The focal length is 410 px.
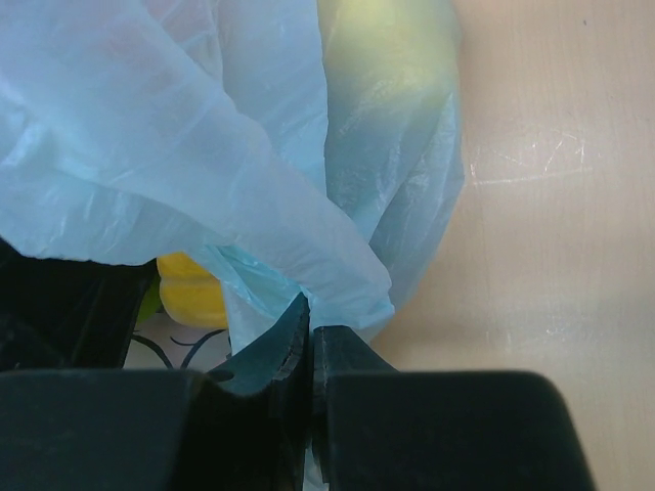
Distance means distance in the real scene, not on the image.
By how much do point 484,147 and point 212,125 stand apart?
0.146m

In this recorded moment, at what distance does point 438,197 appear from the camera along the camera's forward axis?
17.8cm

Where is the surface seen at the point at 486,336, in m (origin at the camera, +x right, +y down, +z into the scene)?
(0.079, 0.044, 0.203)

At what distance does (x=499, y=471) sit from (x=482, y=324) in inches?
7.38

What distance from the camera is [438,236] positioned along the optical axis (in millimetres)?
188

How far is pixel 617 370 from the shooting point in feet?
0.613

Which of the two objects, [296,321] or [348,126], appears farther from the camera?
[348,126]

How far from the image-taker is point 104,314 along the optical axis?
0.573ft

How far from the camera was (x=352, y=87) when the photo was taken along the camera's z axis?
167 millimetres

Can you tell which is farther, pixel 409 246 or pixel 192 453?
pixel 409 246

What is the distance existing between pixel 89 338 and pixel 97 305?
0.014 m

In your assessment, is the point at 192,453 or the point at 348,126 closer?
the point at 192,453

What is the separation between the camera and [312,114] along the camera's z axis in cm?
15.7

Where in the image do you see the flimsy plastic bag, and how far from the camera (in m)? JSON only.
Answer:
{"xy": [205, 153], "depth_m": 0.102}

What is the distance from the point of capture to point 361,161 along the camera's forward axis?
0.547 feet

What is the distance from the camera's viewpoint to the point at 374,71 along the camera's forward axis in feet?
0.551

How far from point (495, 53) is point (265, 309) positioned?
165mm

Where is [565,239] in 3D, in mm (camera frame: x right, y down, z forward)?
(112, -4, 191)
